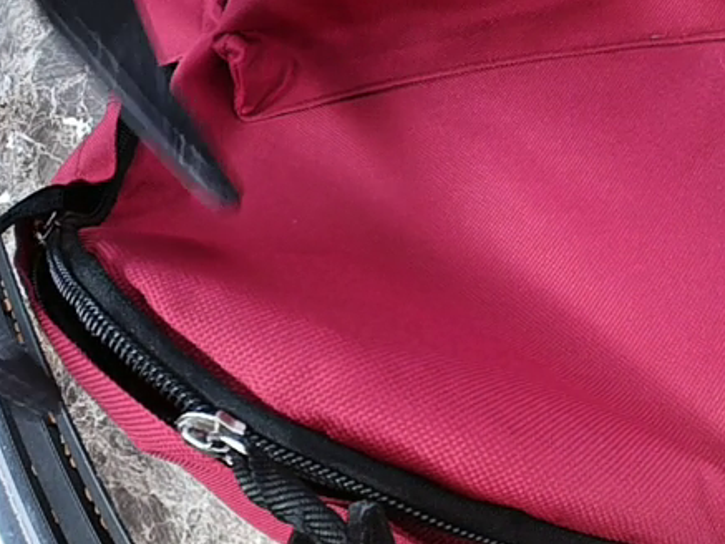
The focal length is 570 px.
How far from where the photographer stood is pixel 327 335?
10.4 cm

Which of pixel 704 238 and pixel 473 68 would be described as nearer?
pixel 704 238

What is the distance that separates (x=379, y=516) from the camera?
87 millimetres

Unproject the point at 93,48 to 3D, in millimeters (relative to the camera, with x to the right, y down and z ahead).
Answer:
(-46, -38, 85)

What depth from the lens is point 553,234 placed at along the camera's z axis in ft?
0.53

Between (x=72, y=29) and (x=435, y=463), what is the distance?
0.318 feet

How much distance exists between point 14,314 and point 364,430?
271 mm

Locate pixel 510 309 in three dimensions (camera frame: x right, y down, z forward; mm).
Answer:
(40, 10, 153)

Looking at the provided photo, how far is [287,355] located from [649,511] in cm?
7.7

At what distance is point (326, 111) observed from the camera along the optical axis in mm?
214

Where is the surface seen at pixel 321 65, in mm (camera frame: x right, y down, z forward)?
(-16, -82, 216)

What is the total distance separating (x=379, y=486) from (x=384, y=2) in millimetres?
174

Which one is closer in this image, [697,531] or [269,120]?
[697,531]

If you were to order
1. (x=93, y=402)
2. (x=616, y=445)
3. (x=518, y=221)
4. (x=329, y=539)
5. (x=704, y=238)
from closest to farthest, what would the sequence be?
(x=329, y=539) < (x=616, y=445) < (x=704, y=238) < (x=518, y=221) < (x=93, y=402)

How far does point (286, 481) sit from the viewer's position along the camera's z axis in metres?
0.09

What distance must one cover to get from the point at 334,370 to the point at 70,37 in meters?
0.07

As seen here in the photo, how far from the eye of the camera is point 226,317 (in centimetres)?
10.5

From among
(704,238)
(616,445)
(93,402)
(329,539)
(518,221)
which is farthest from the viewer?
(93,402)

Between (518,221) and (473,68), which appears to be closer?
(518,221)

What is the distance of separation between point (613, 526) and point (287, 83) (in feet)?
0.64

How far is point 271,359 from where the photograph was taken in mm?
101

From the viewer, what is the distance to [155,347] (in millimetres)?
102

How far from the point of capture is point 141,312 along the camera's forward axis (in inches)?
4.18
